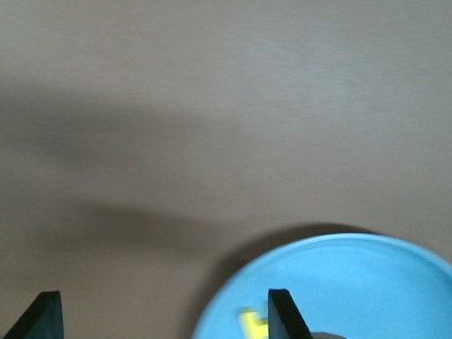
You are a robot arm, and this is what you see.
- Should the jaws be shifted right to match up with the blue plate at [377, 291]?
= yes
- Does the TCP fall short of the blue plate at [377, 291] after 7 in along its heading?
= no
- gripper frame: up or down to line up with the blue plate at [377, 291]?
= down
